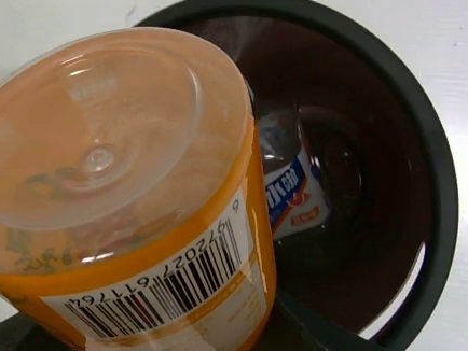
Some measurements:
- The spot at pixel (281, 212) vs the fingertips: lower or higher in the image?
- Higher
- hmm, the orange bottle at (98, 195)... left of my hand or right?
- Left
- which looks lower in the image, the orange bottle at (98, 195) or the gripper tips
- The gripper tips
